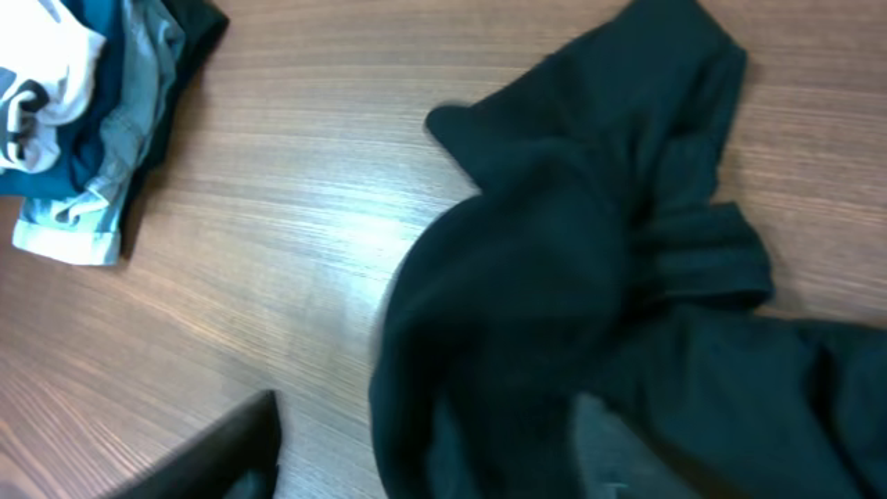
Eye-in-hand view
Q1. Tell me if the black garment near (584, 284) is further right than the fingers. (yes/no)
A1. yes

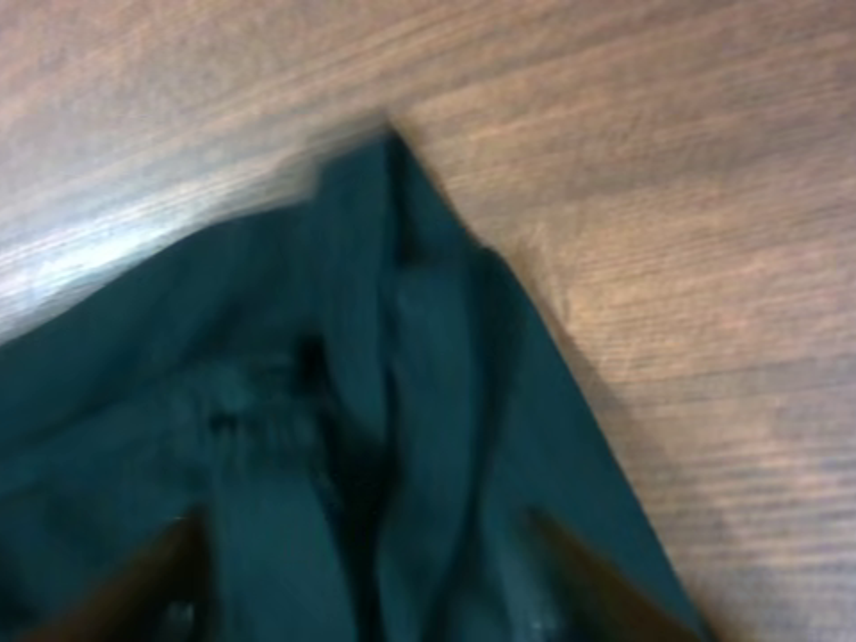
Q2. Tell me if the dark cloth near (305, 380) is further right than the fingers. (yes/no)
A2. no

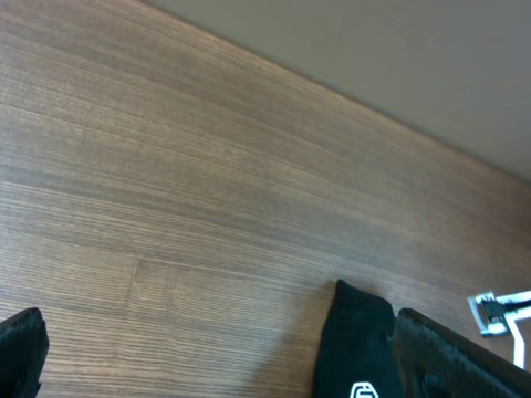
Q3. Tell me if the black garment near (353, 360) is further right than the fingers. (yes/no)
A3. yes

